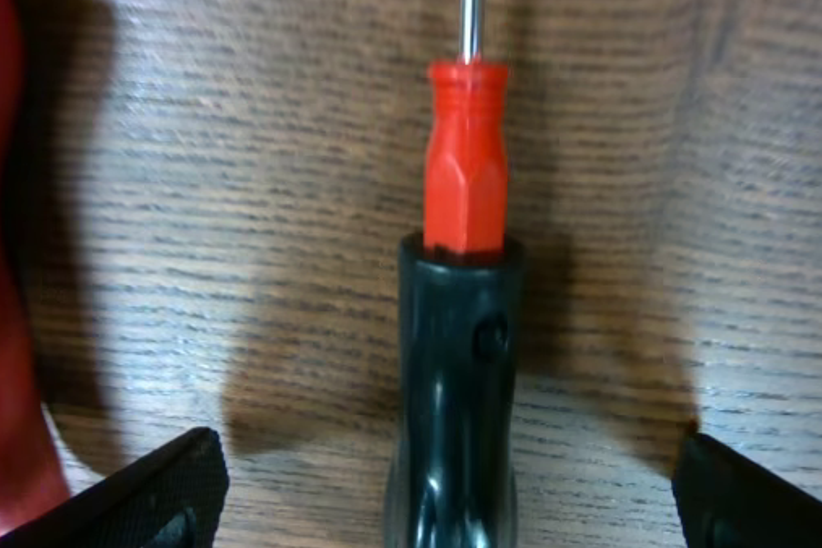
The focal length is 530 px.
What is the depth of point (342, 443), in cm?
10.0
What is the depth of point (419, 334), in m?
0.072
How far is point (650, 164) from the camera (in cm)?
7.8
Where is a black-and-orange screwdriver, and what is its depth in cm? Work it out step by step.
Pixel: (449, 511)
Edge pixels: (398, 264), (522, 268)
Apparent size = √((522 - 398)² + (268 - 264)²) = 124 px
Physical size ≈ 1.7 cm
Distance from the camera = focal length × physical size / apparent size = 530 × 1.7 / 124 = 7.3 cm
